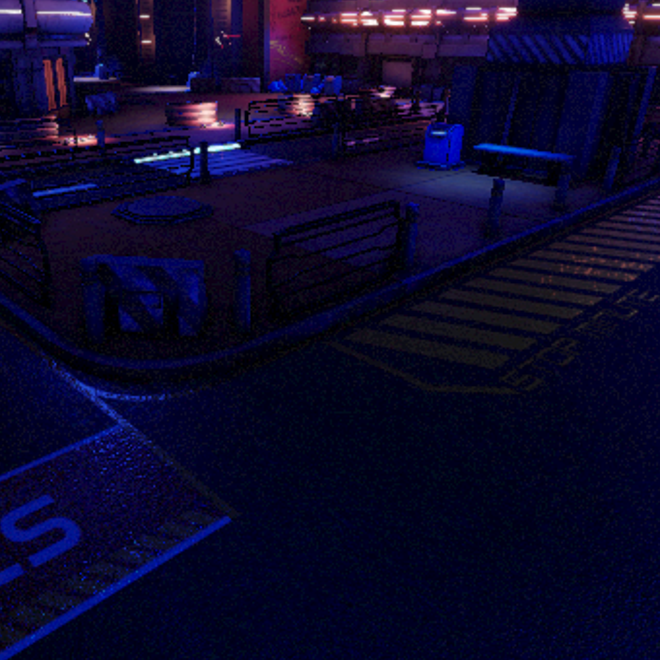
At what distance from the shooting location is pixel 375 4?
120 feet

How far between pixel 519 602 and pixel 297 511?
70.1 inches

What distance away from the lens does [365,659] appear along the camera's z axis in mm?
4225

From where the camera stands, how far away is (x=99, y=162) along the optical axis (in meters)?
17.8

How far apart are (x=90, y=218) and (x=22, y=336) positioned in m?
5.13

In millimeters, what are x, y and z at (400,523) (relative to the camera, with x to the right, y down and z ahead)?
(546, 1603, 5392)

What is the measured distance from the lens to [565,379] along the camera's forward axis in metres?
7.84

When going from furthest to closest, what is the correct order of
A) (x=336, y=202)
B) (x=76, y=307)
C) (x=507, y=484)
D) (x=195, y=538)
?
(x=336, y=202), (x=76, y=307), (x=507, y=484), (x=195, y=538)

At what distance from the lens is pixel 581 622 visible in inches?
185

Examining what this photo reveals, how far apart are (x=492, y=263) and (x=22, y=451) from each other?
854cm

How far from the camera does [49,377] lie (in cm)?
700

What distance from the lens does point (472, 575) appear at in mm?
4965

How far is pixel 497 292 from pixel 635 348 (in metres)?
2.20

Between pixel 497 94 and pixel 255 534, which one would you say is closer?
pixel 255 534

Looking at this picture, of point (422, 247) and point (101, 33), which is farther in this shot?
point (101, 33)

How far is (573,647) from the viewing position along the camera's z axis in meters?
4.50

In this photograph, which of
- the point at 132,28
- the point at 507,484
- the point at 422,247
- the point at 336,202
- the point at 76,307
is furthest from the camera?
the point at 132,28

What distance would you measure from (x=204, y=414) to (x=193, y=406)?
20 cm

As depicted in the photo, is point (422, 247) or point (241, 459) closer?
point (241, 459)

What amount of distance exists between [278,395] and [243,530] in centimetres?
213

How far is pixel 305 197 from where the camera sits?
14.6m

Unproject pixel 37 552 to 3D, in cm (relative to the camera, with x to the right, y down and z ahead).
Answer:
(-232, 175, 469)

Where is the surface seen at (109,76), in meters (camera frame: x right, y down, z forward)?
(-18.59, -21.26, 49.13)
